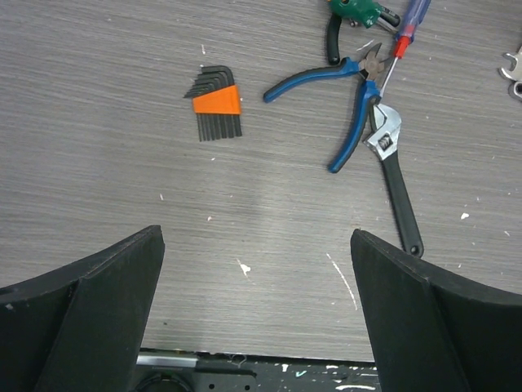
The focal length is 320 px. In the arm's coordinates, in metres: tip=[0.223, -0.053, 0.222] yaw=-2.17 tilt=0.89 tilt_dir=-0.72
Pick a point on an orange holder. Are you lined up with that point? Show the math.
Orange holder: at (216, 104)
Spot straight below the gripper: (229, 213)
Error right in the picture ≈ -0.016 m
Error up in the picture ≈ 0.117 m
Picture right, in the arm's axes = (cos(yaw), sin(yaw)) = (cos(-2.17), sin(-2.17)) = (-0.564, -0.826)
Picture up, in the arm's axes = (-sin(yaw), cos(yaw)) = (0.826, -0.564)
Move = error right × picture right + error up × picture up = -0.016 × (-0.564, -0.826) + 0.117 × (0.826, -0.564) = (0.106, -0.053) m
New position = tip + move = (0.223, -0.053) + (0.106, -0.053) = (0.329, -0.106) m
Length of the move = √(0.106² + (-0.053)²) = 0.119 m
Lined up (within 0.02 m)? 0.119 ≥ 0.02, so no
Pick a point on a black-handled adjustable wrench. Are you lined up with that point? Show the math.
Black-handled adjustable wrench: at (391, 162)
Spot straight below the gripper: (229, 213)
Error right in the picture ≈ 0.187 m
Error up in the picture ≈ 0.059 m
Picture right, in the arm's axes = (cos(yaw), sin(yaw)) = (cos(-2.17), sin(-2.17)) = (-0.564, -0.826)
Picture up, in the arm's axes = (-sin(yaw), cos(yaw)) = (0.826, -0.564)
Move = error right × picture right + error up × picture up = 0.187 × (-0.564, -0.826) + 0.059 × (0.826, -0.564) = (-0.057, -0.188) m
New position = tip + move = (0.223, -0.053) + (-0.057, -0.188) = (0.166, -0.241) m
Length of the move = √((-0.057)² + (-0.188)²) = 0.196 m
Lined up (within 0.02 m)? 0.196 ≥ 0.02, so no
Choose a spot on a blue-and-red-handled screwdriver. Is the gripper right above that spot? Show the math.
Blue-and-red-handled screwdriver: at (412, 24)
Spot straight below the gripper: (229, 213)
Error right in the picture ≈ 0.203 m
Error up in the picture ≈ 0.215 m
Picture right, in the arm's axes = (cos(yaw), sin(yaw)) = (cos(-2.17), sin(-2.17)) = (-0.564, -0.826)
Picture up, in the arm's axes = (-sin(yaw), cos(yaw)) = (0.826, -0.564)
Move = error right × picture right + error up × picture up = 0.203 × (-0.564, -0.826) + 0.215 × (0.826, -0.564) = (0.063, -0.289) m
New position = tip + move = (0.223, -0.053) + (0.063, -0.289) = (0.286, -0.342) m
Length of the move = √(0.063² + (-0.289)²) = 0.296 m
Lined up (within 0.02 m)? 0.296 ≥ 0.02, so no
